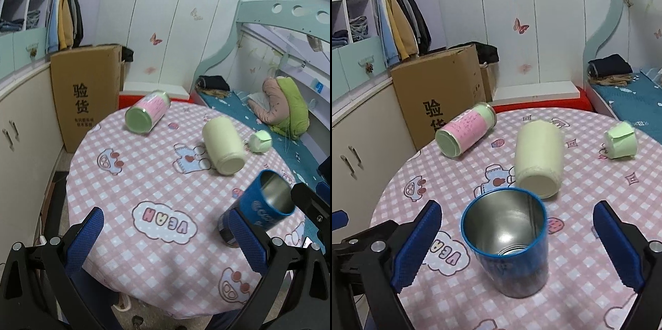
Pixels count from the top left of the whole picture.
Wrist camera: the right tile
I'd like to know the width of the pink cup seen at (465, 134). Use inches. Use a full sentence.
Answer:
From the image, the width of the pink cup seen at (465, 134) is estimated at 2.6 inches.
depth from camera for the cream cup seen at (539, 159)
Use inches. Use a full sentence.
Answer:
The cream cup seen at (539, 159) lies at roughly 11.1 inches from the camera.
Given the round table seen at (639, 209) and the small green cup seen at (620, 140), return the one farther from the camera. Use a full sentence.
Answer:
As for the round table seen at (639, 209) and the small green cup seen at (620, 140), the farther away is the small green cup.
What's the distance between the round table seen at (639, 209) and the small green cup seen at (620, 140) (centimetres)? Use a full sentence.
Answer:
The round table seen at (639, 209) and the small green cup seen at (620, 140) sit about 12.1 centimetres from each other.
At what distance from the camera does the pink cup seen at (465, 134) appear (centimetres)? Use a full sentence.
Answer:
The estimated depth of the pink cup seen at (465, 134) from the camera is 41.0 centimetres.
